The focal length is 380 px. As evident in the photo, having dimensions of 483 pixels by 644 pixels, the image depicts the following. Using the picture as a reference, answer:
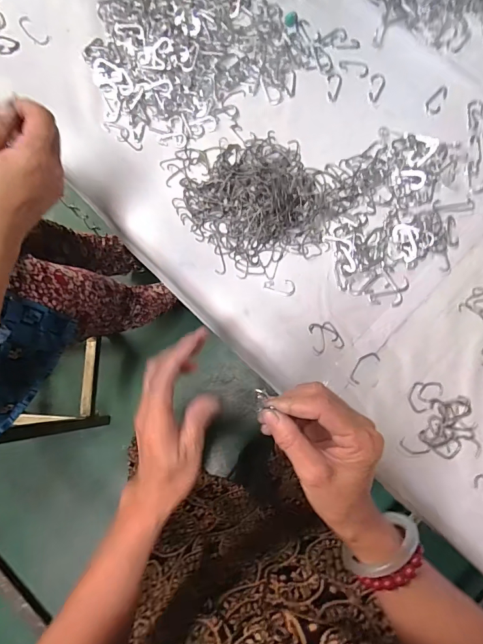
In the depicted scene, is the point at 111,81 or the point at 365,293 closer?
the point at 365,293

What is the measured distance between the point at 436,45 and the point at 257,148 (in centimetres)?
24.8

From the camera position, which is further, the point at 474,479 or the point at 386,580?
the point at 474,479

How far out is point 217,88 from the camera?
476mm

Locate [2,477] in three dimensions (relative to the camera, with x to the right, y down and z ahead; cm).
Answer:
(-69.3, 45.2, 108.0)

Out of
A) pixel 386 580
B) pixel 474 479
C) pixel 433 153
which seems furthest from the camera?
pixel 433 153

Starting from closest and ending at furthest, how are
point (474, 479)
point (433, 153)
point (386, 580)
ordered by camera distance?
point (386, 580), point (474, 479), point (433, 153)

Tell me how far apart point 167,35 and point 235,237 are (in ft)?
0.887

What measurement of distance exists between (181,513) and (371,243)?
436 millimetres

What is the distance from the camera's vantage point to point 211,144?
469 millimetres

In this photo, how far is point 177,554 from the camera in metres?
0.471

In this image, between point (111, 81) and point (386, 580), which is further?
point (111, 81)

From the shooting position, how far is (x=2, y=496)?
1.074 metres

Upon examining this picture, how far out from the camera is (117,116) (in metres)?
0.480

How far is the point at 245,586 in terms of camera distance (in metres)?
0.388

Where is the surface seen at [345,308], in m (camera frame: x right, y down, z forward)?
(0.118, -0.015, 0.437)

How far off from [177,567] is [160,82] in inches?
23.41

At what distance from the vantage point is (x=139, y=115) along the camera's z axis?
0.479 meters

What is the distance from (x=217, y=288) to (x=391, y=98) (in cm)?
30.9

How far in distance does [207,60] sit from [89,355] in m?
0.854

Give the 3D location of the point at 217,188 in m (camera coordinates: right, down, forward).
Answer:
(-0.029, -0.158, 0.459)

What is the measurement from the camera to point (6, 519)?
3.507 ft

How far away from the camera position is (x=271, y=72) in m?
0.477
